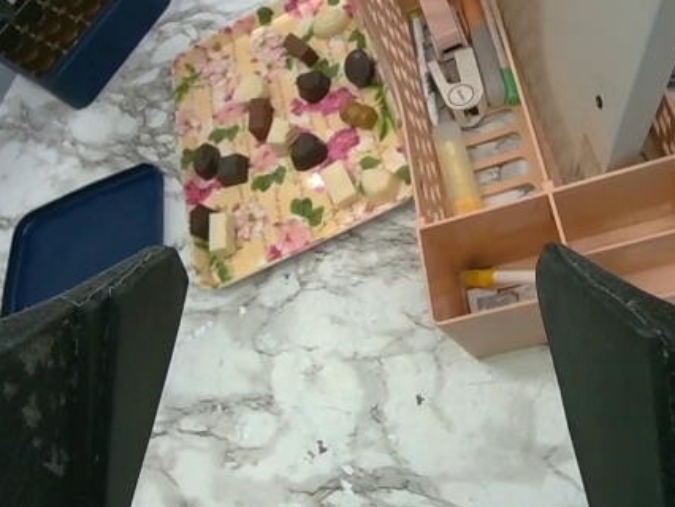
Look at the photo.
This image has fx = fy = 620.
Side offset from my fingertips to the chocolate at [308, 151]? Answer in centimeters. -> Close to 5.6 cm left.
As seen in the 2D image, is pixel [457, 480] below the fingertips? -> Yes.
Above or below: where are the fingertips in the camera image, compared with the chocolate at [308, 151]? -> In the camera image, the fingertips are below the chocolate at [308, 151].
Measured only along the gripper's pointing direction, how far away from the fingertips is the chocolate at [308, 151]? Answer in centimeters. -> About 28.4 cm along the axis.
